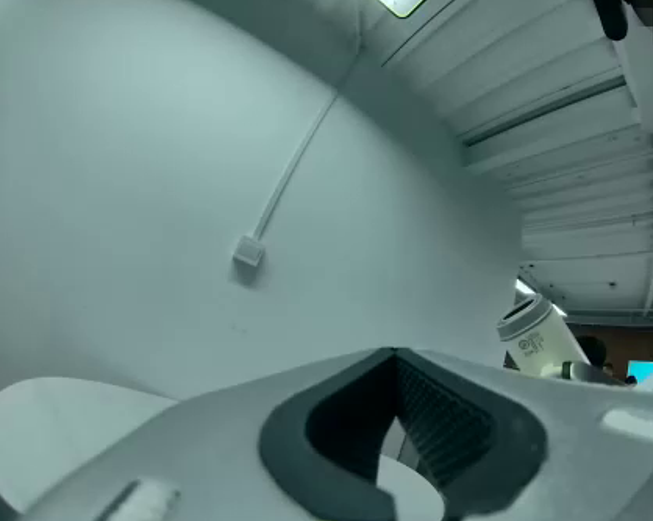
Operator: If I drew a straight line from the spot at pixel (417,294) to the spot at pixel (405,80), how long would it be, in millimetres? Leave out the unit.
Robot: 1210
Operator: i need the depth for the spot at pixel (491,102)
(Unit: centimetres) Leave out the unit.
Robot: 91.1
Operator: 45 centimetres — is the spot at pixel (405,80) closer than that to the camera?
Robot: no
